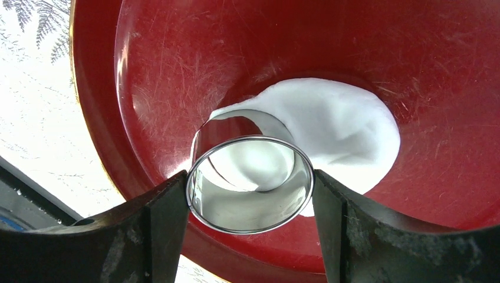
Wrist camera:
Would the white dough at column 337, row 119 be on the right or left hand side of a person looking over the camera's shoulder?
right
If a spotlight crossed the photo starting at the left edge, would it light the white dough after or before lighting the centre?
after
